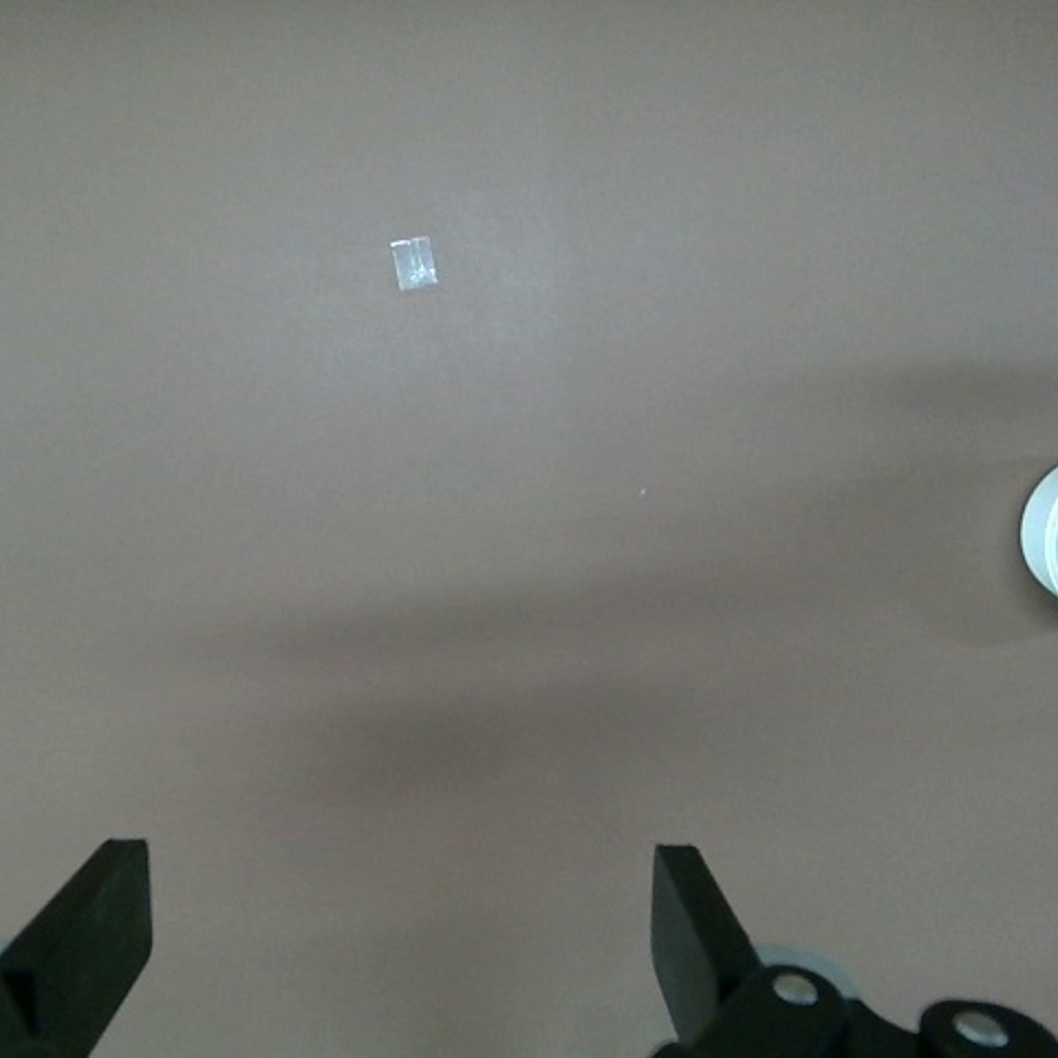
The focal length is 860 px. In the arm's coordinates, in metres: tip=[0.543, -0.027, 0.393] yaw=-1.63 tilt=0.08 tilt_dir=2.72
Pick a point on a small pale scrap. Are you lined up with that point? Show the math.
Small pale scrap: pixel (415, 263)
Where the gripper would land: (461, 532)
Gap right in the image ≈ -0.024 m
Gap up in the image ≈ 0.169 m
Image right, in the arm's axes = (cos(yaw), sin(yaw)) = (cos(-1.63), sin(-1.63)) = (-0.059, -0.998)
Image up, in the arm's axes = (-sin(yaw), cos(yaw)) = (0.998, -0.059)
Move = gap right × image right + gap up × image up = -0.024 × (-0.059, -0.998) + 0.169 × (0.998, -0.059) = (0.170, 0.014) m
Target = tip + move = (0.543, -0.027) + (0.170, 0.014) = (0.713, -0.013) m
Distance to move = √(0.170² + 0.014²) = 0.171 m
Lined up (within 0.02 m)? 0.171 ≥ 0.02, so no
